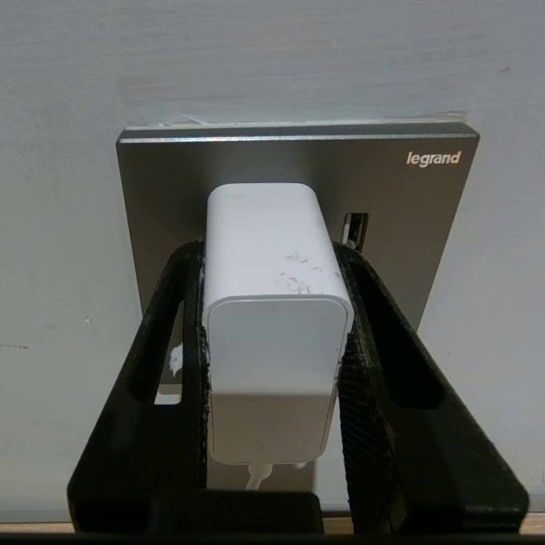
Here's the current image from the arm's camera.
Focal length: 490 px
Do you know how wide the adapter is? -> Somewhere near 0.029 m.
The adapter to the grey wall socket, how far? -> That's roughly 0.067 m.
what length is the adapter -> Maybe 0.072 m.
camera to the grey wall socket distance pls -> 0.137 m.
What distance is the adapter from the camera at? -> It's 0.098 m away.
